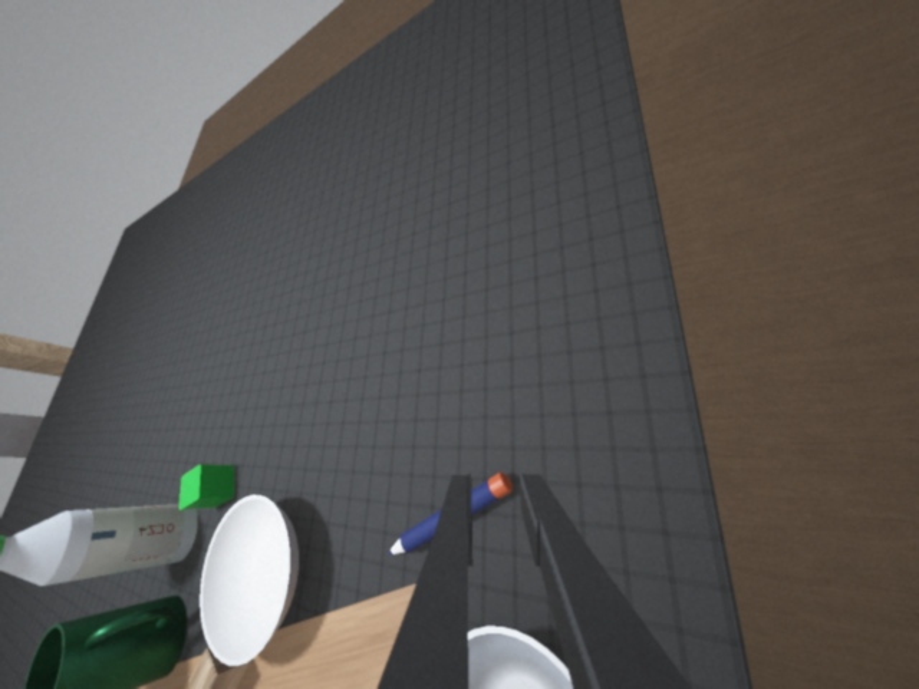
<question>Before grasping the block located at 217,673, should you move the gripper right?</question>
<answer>no</answer>
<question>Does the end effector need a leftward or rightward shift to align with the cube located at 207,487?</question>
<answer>left</answer>
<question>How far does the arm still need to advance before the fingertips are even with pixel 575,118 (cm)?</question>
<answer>22 centimetres</answer>
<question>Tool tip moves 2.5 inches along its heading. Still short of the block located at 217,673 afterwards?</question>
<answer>yes</answer>
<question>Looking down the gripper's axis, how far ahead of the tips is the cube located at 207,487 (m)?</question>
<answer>0.24 metres</answer>
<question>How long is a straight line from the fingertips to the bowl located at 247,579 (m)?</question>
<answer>0.36 metres</answer>
